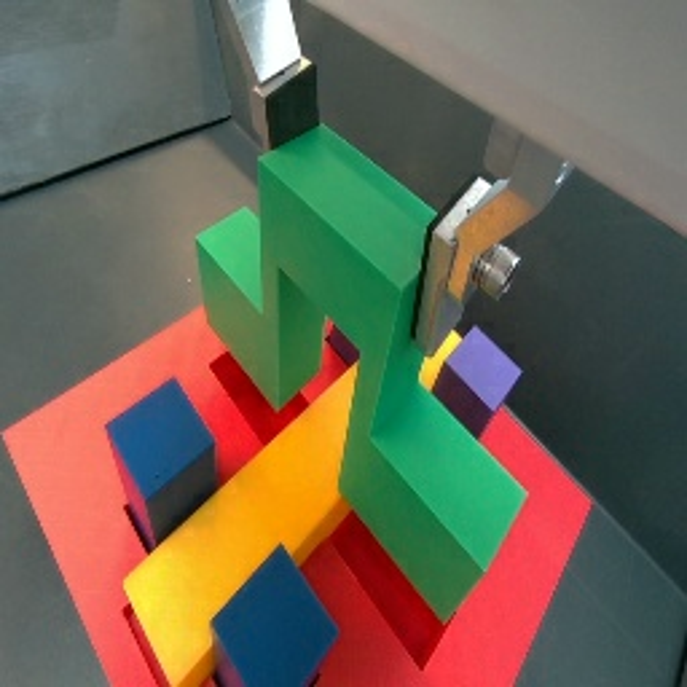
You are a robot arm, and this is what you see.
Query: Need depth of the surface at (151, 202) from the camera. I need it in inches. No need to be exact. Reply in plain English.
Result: The distance between the lens and the surface at (151, 202) is 15 inches.
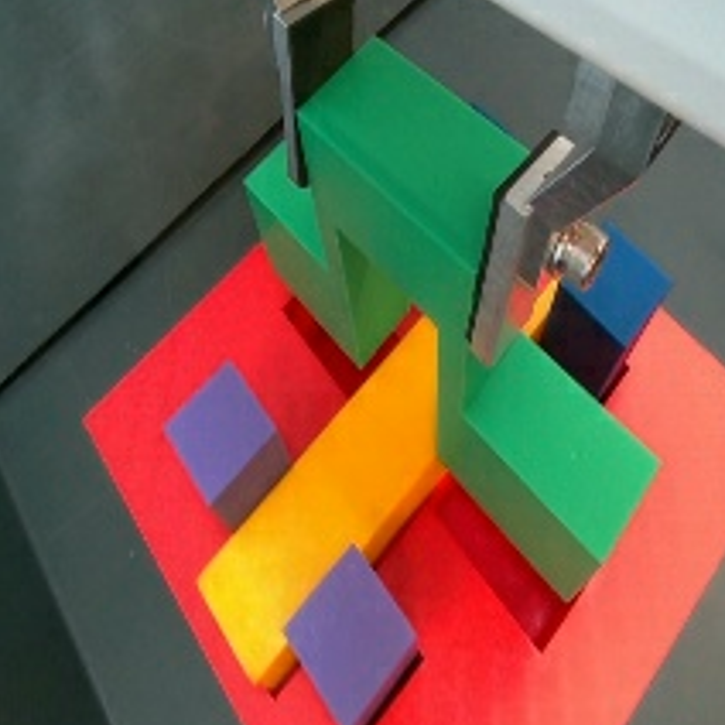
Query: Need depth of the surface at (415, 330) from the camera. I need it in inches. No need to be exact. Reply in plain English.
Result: The distance between the lens and the surface at (415, 330) is 9 inches.
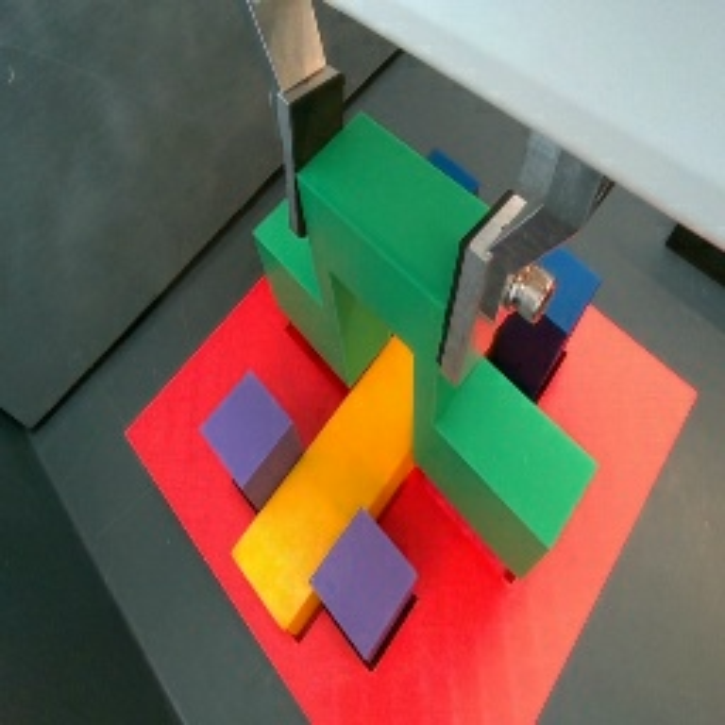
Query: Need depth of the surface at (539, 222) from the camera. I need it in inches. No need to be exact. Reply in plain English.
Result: The distance between the lens and the surface at (539, 222) is 4 inches.
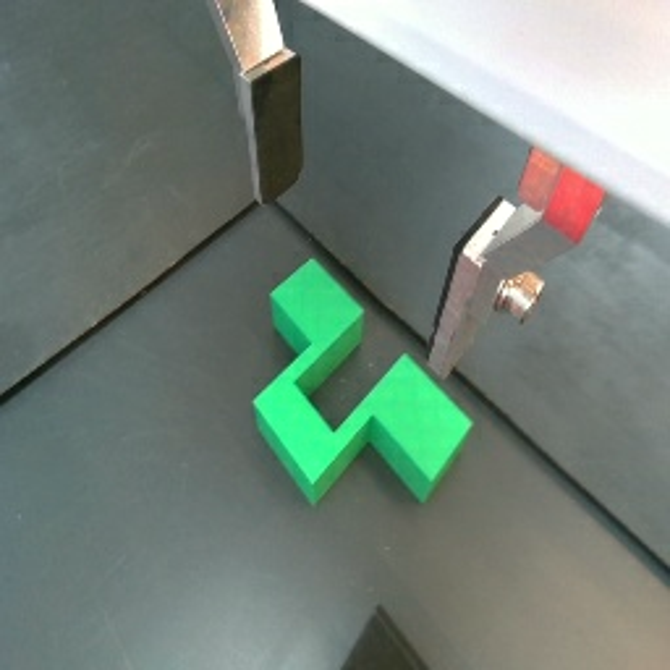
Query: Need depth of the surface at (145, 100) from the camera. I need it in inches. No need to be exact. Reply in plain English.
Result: The distance between the lens and the surface at (145, 100) is 14 inches.
